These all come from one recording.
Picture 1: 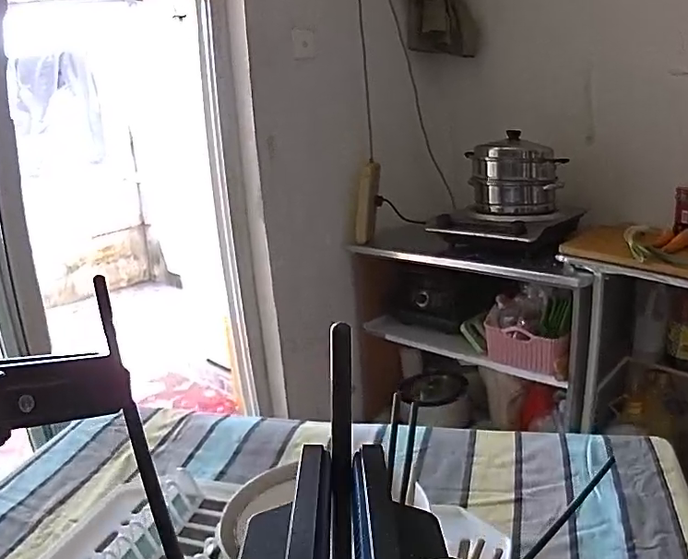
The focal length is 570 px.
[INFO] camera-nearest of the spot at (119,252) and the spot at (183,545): The spot at (183,545).
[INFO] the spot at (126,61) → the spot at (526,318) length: 272 cm.
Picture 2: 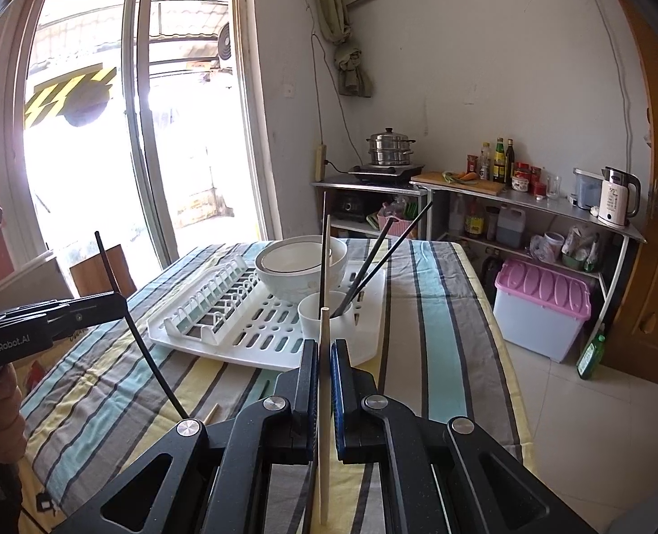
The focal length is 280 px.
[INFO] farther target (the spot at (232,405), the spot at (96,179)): The spot at (96,179).
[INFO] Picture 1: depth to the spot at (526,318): 138 cm.
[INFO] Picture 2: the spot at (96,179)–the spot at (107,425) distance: 121 cm.
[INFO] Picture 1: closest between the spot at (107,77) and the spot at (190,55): The spot at (190,55).
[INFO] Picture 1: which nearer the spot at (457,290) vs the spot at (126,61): The spot at (457,290).
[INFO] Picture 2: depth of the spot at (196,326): 42 cm.
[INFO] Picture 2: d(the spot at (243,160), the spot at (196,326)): 137 cm.
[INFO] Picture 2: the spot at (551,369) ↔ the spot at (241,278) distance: 142 cm.
